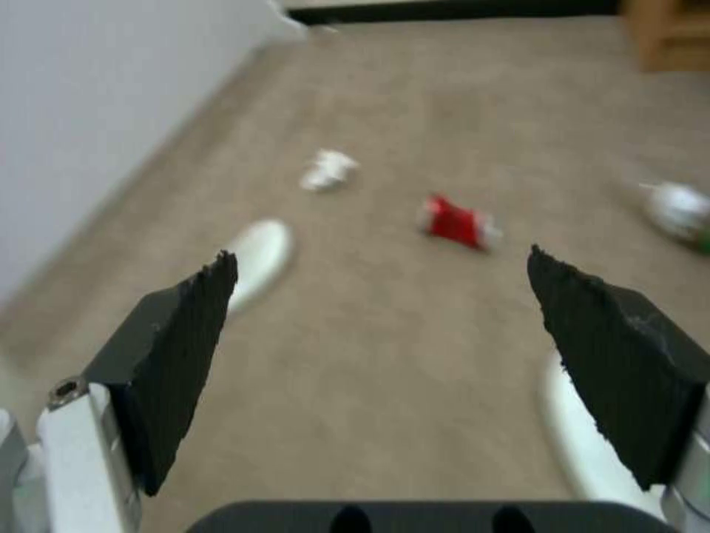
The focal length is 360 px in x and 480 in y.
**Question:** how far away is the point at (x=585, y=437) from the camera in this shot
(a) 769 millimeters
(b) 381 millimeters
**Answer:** (b)

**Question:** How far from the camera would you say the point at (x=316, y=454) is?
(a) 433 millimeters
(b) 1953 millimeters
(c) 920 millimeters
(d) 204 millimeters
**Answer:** (a)

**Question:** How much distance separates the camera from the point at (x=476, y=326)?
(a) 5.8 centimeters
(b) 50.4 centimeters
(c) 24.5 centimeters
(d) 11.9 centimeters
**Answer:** (b)

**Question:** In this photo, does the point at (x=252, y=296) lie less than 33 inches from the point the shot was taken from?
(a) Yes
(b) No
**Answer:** (a)

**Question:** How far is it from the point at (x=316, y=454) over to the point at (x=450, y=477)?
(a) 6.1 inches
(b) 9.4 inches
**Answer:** (a)

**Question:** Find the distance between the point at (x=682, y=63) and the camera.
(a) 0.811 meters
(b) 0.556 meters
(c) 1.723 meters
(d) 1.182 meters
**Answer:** (a)

